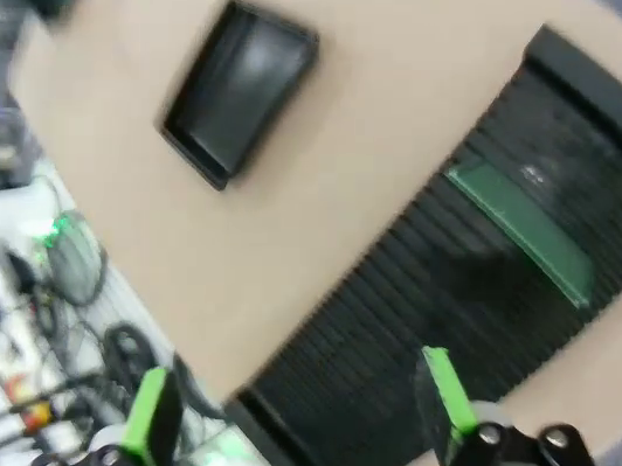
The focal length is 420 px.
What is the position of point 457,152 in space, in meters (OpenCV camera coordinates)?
(0.116, -0.065, 0.319)

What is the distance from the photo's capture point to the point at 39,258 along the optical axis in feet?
3.005

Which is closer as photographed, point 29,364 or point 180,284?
point 180,284

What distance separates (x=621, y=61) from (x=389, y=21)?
0.686 ft

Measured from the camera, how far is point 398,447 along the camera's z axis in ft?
1.192

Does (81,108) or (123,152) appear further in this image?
(81,108)

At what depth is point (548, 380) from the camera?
0.311 metres

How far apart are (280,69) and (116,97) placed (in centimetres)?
29.2

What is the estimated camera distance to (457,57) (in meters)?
0.329

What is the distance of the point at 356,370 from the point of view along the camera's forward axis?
0.379 meters

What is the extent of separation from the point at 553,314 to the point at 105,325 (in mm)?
889

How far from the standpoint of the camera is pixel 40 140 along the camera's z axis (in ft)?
2.268

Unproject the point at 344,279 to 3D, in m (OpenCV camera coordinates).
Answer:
(0.030, 0.042, 0.378)

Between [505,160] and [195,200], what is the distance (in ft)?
1.126

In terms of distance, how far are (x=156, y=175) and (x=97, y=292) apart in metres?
0.484

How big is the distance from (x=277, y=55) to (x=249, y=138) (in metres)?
0.097

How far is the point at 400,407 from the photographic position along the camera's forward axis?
35.9cm

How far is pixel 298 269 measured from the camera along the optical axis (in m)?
0.426

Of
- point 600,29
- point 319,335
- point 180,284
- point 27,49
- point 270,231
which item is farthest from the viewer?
point 27,49

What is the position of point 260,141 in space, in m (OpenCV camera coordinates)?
(-0.052, -0.093, 0.421)

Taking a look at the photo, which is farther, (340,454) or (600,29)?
(340,454)

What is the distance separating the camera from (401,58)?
1.161ft

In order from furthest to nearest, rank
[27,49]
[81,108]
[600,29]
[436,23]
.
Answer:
[27,49] > [81,108] > [436,23] > [600,29]
